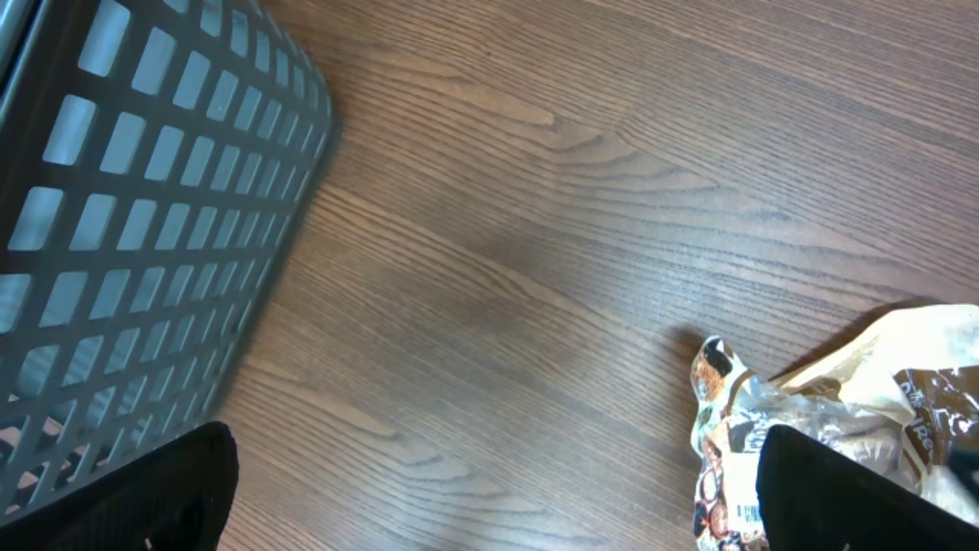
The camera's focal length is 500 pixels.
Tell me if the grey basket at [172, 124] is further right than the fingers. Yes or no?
No

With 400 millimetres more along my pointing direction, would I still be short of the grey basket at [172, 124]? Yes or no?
No

